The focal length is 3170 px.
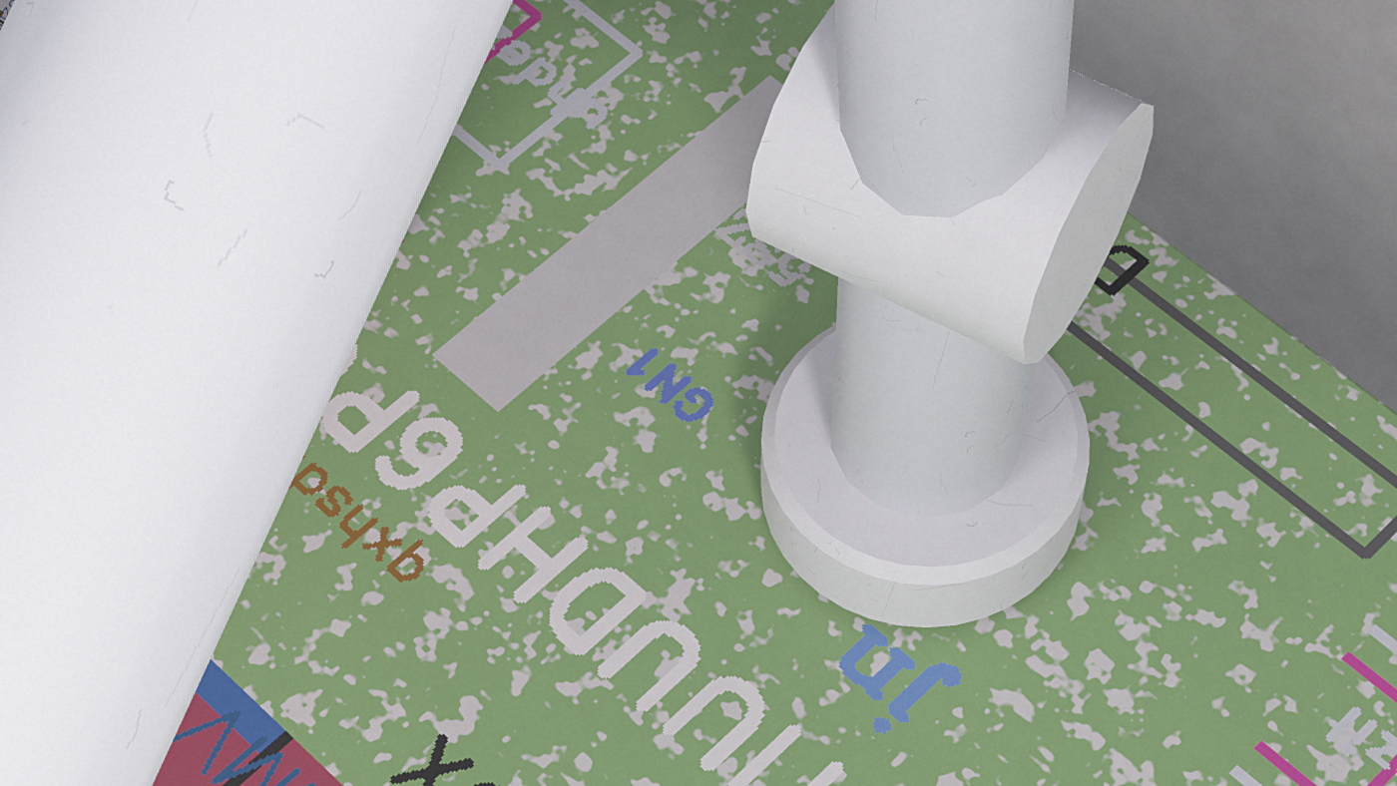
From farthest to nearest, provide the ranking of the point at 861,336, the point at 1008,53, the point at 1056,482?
the point at 1056,482 > the point at 861,336 > the point at 1008,53

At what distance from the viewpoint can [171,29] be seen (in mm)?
387

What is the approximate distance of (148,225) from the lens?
0.385 meters

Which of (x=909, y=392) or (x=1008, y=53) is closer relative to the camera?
(x=1008, y=53)

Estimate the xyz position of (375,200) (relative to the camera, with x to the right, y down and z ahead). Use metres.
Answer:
(-0.041, -0.024, 0.401)

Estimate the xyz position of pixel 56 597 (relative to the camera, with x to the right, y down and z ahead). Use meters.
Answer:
(-0.078, 0.025, 0.383)

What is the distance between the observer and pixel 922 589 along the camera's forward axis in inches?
36.82

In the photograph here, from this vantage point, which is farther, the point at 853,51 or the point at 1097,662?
the point at 1097,662

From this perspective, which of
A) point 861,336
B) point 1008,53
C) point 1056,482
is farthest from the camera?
point 1056,482

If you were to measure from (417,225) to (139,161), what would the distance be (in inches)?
25.83

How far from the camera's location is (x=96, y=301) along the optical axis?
0.383m

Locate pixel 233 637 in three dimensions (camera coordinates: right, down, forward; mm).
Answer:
(-141, 74, 961)

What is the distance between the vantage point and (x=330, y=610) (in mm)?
965

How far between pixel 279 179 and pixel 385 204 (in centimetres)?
1.8

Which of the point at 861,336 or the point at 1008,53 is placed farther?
the point at 861,336

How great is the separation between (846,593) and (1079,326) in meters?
0.130

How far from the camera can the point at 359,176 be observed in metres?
0.396

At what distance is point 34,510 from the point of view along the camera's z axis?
38.2 centimetres

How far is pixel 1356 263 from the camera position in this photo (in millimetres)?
1575

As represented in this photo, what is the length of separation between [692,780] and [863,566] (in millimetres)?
81

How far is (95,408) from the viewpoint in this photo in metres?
0.384

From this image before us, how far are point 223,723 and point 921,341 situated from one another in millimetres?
248

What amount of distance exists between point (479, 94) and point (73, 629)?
69.5cm
